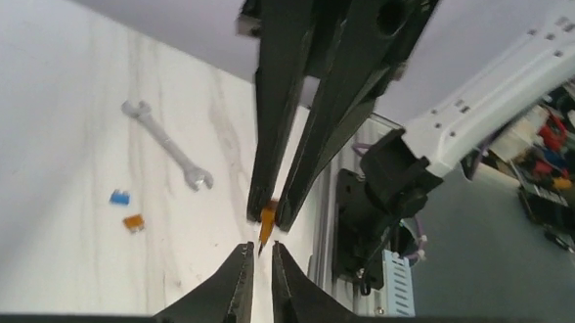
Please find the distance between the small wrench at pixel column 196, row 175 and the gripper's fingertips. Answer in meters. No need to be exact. From the fingertips, the distance to the small wrench at pixel column 196, row 175 comes to 0.34 m.
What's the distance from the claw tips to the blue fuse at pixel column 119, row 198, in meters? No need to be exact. Distance from the claw tips to the blue fuse at pixel column 119, row 198 is estimated at 0.31 m.
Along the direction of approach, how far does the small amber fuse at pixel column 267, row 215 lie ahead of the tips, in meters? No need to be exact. The gripper's remaining advance to be level with the small amber fuse at pixel column 267, row 215 is 0.01 m.
